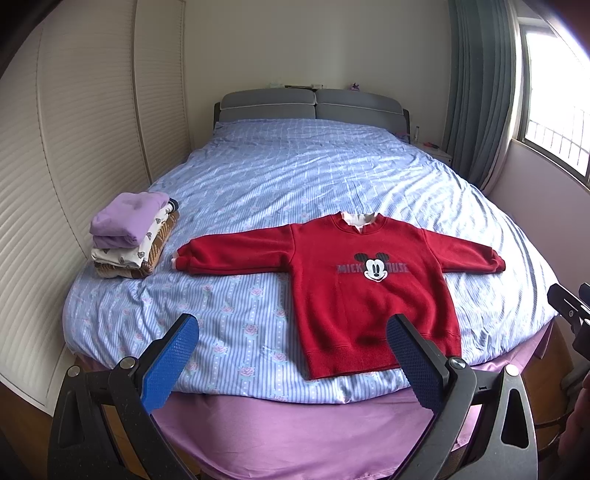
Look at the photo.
Q1. Pixel (443,86) and pixel (229,189): distance (inches)? A rough figure will do. Answer in JSON.
A1. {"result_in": 104}

Q2. Which of pixel (344,405) and pixel (139,284) is at the greater distance from the camera? Answer in JSON.
A2. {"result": "pixel (139,284)"}

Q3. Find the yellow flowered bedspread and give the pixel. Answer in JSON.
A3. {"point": null}

Q4. Depth of the grey headboard located at (313,105) from the viewer (inches)? A rough figure will do. Answer in JSON.
A4. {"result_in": 70}

